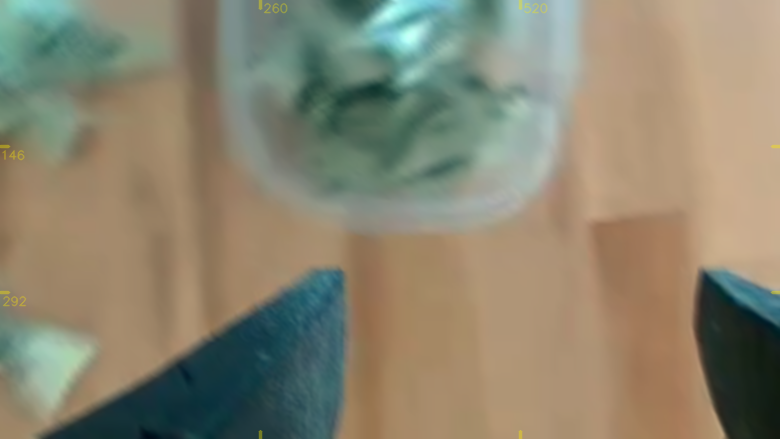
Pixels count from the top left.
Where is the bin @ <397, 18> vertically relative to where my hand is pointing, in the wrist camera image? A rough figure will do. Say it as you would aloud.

twenty-four millimetres up

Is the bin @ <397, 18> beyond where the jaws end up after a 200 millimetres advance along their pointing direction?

nope

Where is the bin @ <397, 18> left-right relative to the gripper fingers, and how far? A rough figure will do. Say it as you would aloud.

twenty-nine millimetres to the left

